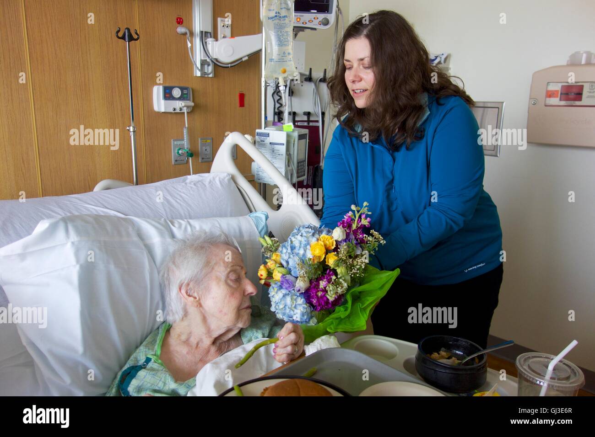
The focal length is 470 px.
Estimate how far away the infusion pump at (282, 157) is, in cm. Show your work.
Edges: (273, 127), (273, 184)
True span ≈ 30.3 cm
Apparent span = 184 - 127 = 57 px
Distance from the camera = focal length · true span / apparent span = 470 · 30.3 / 57 = 249.8 cm
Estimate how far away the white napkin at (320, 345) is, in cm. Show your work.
Edges: (304, 349), (337, 340)
True span ≈ 8.7 cm
Apparent span = √((337 - 304)² + (349 - 340)²) = 34 px
Distance from the camera = focal length · true span / apparent span = 470 · 8.7 / 34 = 120.3 cm
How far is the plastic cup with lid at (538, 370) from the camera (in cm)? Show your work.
Edges: (517, 374), (583, 374)
True span ≈ 11.0 cm
Apparent span = 583 - 517 = 66 px
Distance from the camera = focal length · true span / apparent span = 470 · 11.0 / 66 = 78.3 cm
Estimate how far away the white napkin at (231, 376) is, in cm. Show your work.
Edges: (186, 395), (273, 356)
True span ≈ 21.9 cm
Apparent span = √((273 - 186)² + (395 - 356)²) = 95 px
Distance from the camera = focal length · true span / apparent span = 470 · 21.9 / 95 = 108.3 cm
